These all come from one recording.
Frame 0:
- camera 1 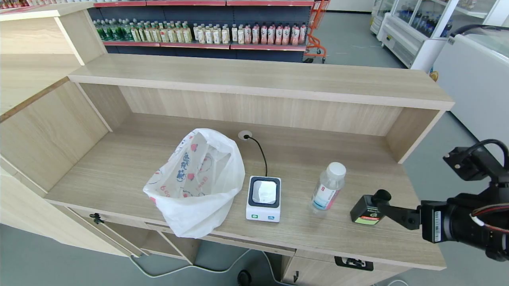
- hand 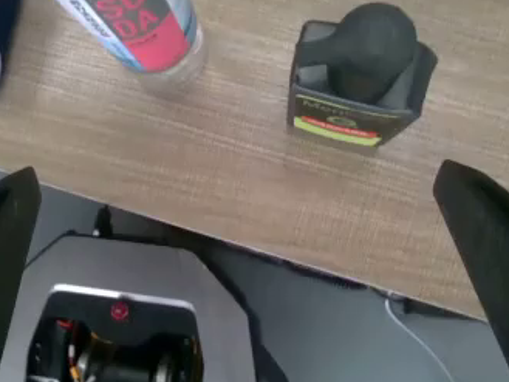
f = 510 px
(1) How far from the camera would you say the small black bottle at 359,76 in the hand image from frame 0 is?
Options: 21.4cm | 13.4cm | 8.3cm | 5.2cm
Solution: 21.4cm
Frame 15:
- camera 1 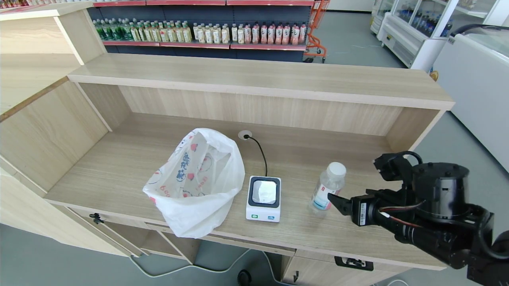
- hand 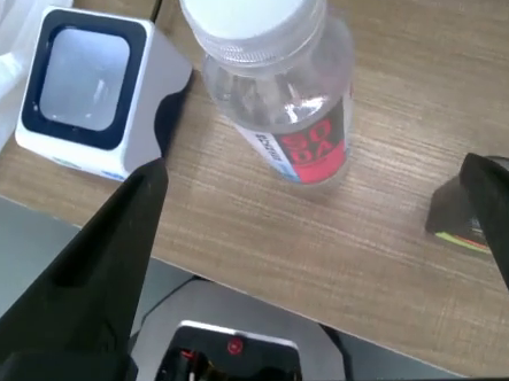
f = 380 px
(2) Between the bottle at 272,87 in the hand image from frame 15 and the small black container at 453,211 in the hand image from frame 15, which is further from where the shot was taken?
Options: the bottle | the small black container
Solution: the small black container
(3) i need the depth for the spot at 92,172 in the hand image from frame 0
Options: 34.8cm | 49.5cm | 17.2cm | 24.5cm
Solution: 34.8cm
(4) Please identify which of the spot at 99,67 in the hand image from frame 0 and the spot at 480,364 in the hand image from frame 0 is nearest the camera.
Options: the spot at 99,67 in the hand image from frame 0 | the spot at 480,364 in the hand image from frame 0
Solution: the spot at 99,67 in the hand image from frame 0
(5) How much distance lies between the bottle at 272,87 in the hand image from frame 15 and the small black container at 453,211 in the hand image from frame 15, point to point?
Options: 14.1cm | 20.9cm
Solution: 14.1cm
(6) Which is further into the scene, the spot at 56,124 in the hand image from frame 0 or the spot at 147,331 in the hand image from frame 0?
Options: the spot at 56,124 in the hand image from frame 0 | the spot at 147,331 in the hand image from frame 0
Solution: the spot at 147,331 in the hand image from frame 0
